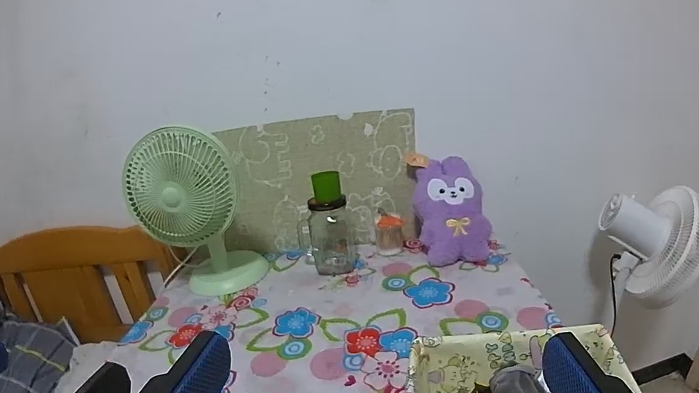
Is the purple plush toy @ <448, 192> narrow enough for a parallel gripper with a 70mm stroke? Write 1 for yes and 0 for no.
0

The purple plush toy @ <448, 192>: which way does the white fan @ <666, 240> have to move to get there, right or left?
left

